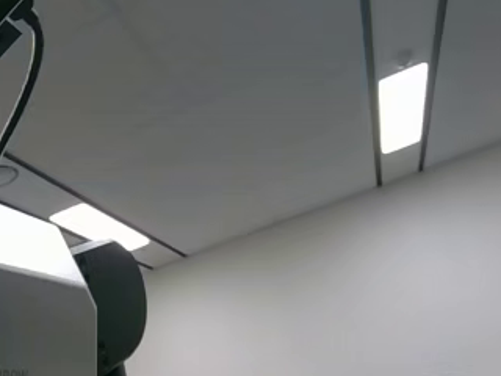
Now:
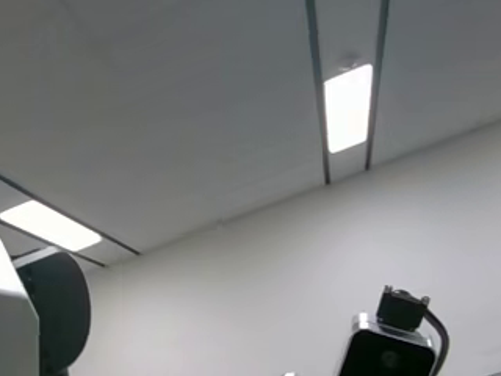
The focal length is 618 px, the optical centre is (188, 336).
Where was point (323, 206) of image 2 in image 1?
[374, 208]
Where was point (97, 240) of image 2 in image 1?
[145, 243]
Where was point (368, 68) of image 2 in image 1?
[424, 66]
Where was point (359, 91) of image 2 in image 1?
[413, 90]
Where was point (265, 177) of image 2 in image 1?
[315, 179]
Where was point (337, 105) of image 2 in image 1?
[390, 105]
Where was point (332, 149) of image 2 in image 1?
[385, 150]
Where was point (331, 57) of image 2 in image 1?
[385, 55]
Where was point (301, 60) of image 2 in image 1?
[354, 59]
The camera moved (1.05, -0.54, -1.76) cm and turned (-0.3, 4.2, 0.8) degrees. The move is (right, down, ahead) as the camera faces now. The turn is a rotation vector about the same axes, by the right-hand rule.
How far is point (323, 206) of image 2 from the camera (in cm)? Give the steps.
Same point in image 1: (374, 208)
Lens distortion: small
Without the rotation = (374, 208) rotated by (0.3, -4.2, -0.8) degrees = (324, 205)
Parallax in x = 324 - 323 = 1 px, too small to triangulate
Depth by eye ~ 582.9 cm
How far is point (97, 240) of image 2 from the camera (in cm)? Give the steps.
Same point in image 1: (145, 243)
Lens distortion: small
Without the rotation = (145, 243) rotated by (0.3, -4.2, -0.8) degrees = (98, 240)
Parallax in x = 98 - 97 = 1 px, too small to triangulate
Depth by eye ~ 595.7 cm
